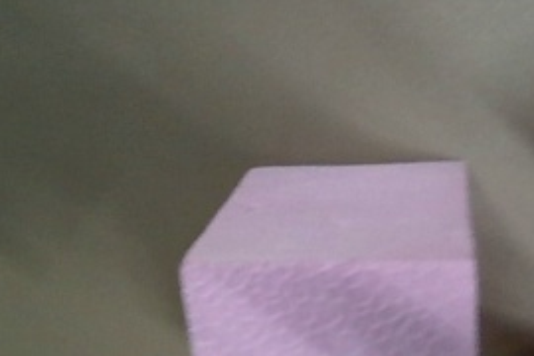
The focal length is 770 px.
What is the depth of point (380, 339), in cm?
15.2
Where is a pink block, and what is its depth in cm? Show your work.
Position in the image: (329, 283)
Edge pixels: (192, 342), (474, 335)
Size in the image = √((474 - 192)² + (342 - 335)²) = 282 px
Physical size ≈ 5.8 cm
Depth = focal length × physical size / size in the image = 770 × 5.8 / 282 = 15.8 cm
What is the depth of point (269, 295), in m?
0.153
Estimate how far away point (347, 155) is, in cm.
20.9
